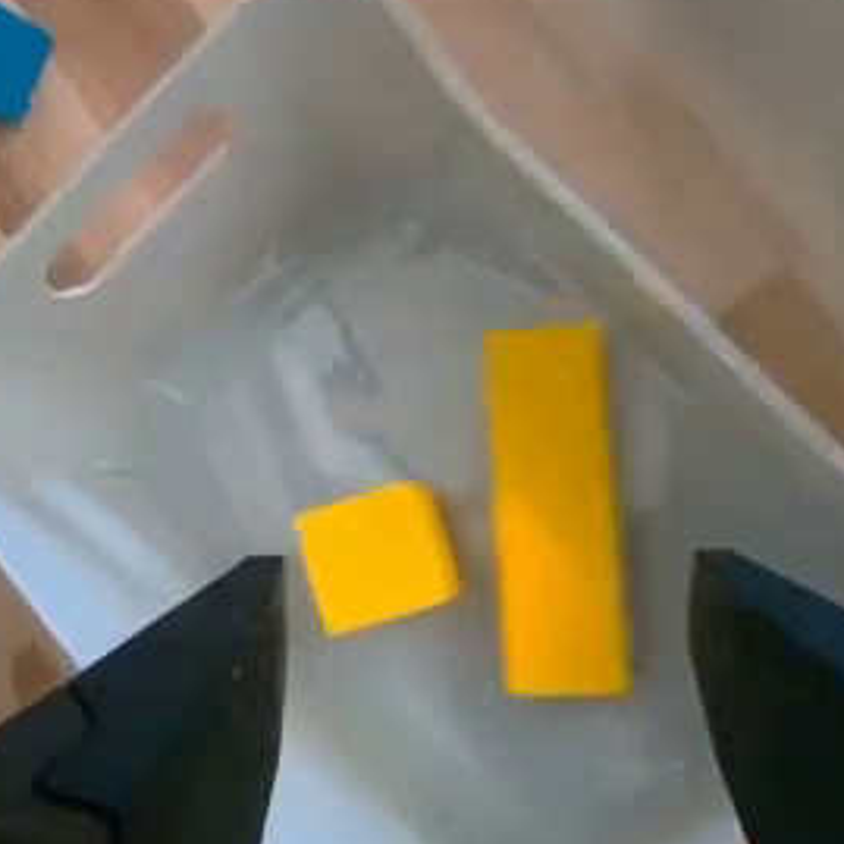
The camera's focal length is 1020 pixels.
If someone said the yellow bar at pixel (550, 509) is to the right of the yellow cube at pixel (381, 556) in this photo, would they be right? yes
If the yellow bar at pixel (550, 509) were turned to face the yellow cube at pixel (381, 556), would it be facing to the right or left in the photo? left
